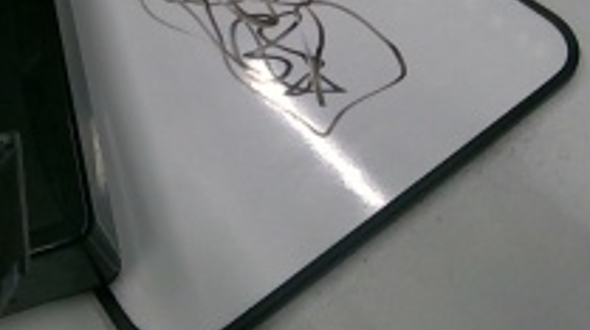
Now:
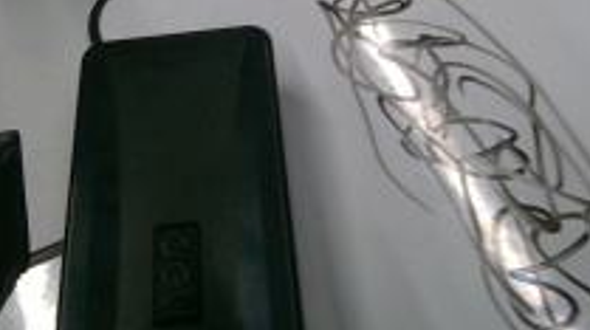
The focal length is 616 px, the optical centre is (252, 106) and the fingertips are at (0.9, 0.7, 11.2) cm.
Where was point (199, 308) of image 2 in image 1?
out of view
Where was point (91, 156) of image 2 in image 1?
out of view
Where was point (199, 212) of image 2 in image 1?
out of view
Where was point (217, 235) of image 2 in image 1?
[2, 41]
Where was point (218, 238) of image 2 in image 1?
[3, 43]
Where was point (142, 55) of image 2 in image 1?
out of view
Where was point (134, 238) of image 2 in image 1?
out of view
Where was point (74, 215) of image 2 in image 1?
out of view
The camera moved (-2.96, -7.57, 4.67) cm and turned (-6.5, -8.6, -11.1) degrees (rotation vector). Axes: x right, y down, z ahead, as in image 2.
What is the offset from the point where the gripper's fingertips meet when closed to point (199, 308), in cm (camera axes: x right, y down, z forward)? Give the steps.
In image 1: out of view, so can't triangulate
Depth by eye ≈ 12.0 cm
Right of the camera = (x − centre x) × depth ÷ focal length = (199 − 252) × 12.0 ÷ 616 = -1.0 cm
Down from the camera = (y − centre y) × depth ÷ focal length = (308 − 106) × 12.0 ÷ 616 = 3.9 cm
Offset = (right, down, depth) − fingertips = (-1.0, 3.9, 12.0) − (0.9, 0.7, 11.2) = (-1.9, 3.2, 0.8) cm
Between the fingers? no
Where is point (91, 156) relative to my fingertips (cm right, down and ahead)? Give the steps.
In image 1: out of view, so can't triangulate
Depth by eye ≈ 14.1 cm
Right of the camera = (x − centre x) × depth ÷ focal length = (91 − 252) × 14.1 ÷ 616 = -3.7 cm
Down from the camera = (y − centre y) × depth ÷ focal length = (156 − 106) × 14.1 ÷ 616 = 1.1 cm
Offset = (right, down, depth) − fingertips = (-3.7, 1.1, 14.1) − (0.9, 0.7, 11.2) = (-4.6, 0.4, 2.9) cm
Between the fingers? no
